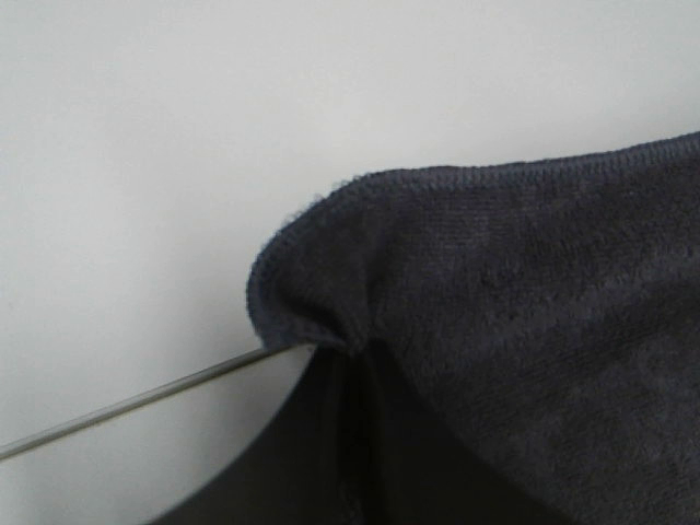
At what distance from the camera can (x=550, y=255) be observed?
7.24 inches

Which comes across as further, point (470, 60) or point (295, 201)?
point (470, 60)

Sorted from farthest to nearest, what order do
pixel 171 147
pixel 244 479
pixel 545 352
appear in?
pixel 171 147, pixel 545 352, pixel 244 479

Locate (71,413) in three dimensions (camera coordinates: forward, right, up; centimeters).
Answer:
(16.6, -8.4, -5.3)

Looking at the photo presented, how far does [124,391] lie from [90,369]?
1.4 centimetres

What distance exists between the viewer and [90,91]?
0.237m

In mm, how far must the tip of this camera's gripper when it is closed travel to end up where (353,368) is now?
10

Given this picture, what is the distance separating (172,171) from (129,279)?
0.161 ft

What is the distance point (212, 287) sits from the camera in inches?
7.52

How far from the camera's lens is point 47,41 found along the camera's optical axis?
0.823ft

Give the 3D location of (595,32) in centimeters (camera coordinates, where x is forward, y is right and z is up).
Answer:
(27.5, 12.5, 10.4)

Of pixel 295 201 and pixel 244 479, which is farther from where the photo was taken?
pixel 295 201

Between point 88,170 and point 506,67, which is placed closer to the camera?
point 88,170

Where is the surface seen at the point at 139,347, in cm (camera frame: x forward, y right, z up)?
(17.8, -6.8, -3.6)

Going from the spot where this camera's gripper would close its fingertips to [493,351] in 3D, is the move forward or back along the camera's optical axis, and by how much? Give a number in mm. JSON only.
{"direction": "forward", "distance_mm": 54}

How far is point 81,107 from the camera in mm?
231

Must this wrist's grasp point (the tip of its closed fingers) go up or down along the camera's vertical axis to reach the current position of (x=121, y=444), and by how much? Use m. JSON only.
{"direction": "down", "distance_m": 0.030}

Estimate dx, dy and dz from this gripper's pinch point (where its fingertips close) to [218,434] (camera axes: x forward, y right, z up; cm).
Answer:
(4.4, -3.9, -2.8)

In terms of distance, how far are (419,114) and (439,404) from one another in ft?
0.422

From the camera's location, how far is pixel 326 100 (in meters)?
0.241

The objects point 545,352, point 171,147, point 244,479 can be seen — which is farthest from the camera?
point 171,147

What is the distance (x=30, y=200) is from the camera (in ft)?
0.676

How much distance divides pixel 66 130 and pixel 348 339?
0.168 metres

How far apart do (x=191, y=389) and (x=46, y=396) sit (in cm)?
4.4

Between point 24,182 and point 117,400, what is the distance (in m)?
0.099

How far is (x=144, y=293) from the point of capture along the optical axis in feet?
0.617

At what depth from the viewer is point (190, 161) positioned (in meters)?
0.220
